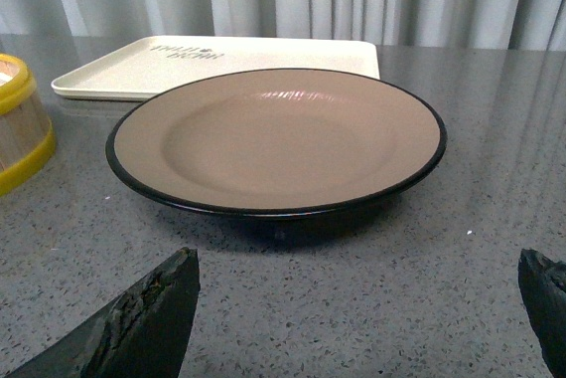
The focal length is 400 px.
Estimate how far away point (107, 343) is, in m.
0.066
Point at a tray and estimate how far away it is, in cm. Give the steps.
Position in the image: (153, 65)
Edges: (62, 76), (374, 47)
Size in the image = √((374 - 62)² + (76 - 47)²) = 313 px
True size ≈ 42.8 cm
Distance from the camera = focal length · true size / size in the image = 400 · 42.8 / 313 = 54.7 cm
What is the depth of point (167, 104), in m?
0.307
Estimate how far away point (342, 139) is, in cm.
31.4
